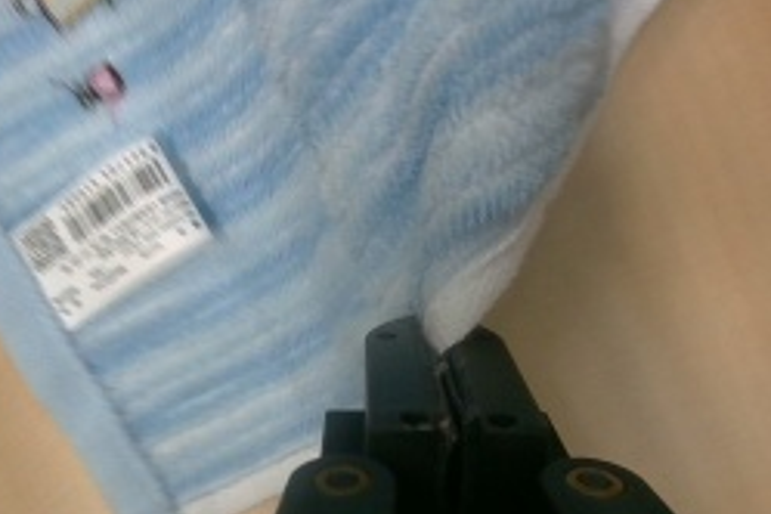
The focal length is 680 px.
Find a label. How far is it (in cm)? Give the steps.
Location: (109, 230)
Edges: (37, 281), (180, 183)
Size in the image = √((180 − 37)² + (281 − 183)²) = 173 px
Actual size ≈ 4.1 cm
Distance = focal length × actual size / size in the image = 680 × 4.1 / 173 = 16.1 cm
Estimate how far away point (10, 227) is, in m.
0.158
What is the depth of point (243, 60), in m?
0.155
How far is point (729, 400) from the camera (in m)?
0.166
